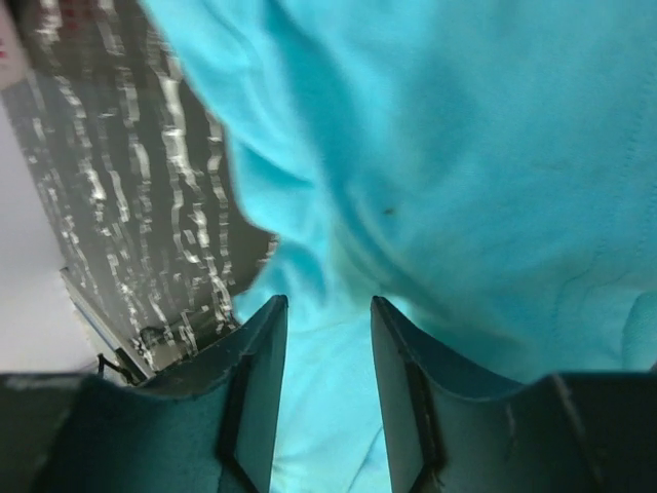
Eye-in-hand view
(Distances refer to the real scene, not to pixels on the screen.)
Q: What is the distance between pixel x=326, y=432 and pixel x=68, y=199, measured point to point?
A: approx. 41.4 cm
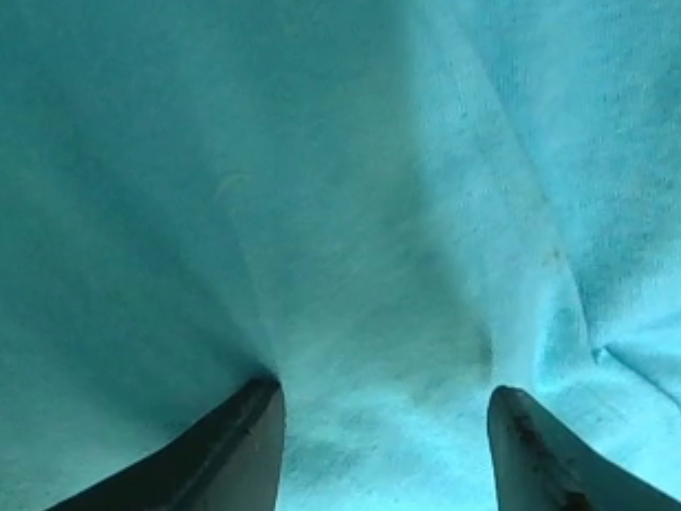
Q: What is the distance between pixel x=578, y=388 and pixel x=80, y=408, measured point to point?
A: approx. 9.6 cm
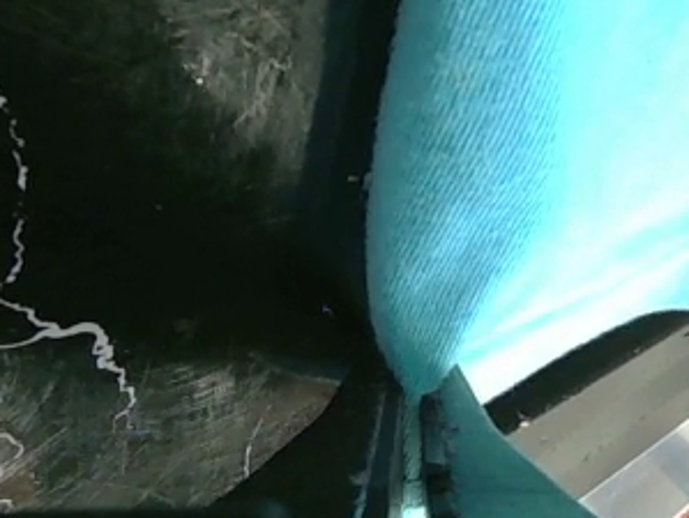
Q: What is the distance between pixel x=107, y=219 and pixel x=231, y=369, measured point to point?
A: approx. 4.1 cm
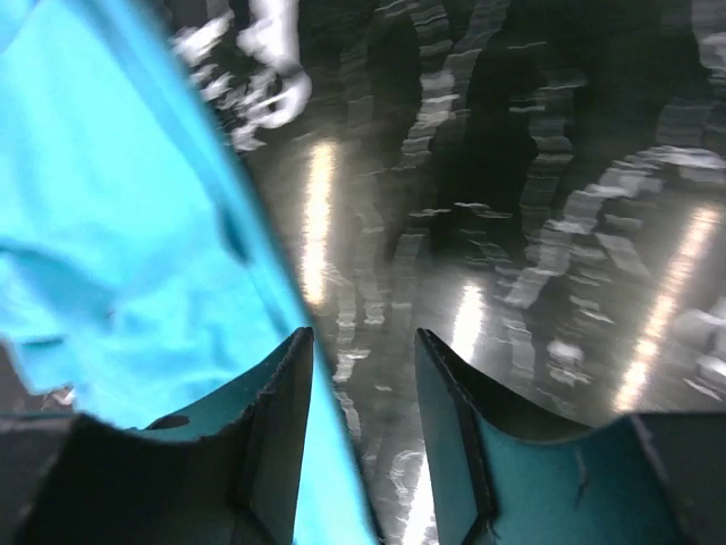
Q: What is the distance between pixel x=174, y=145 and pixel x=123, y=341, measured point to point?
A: approx. 9.3 cm
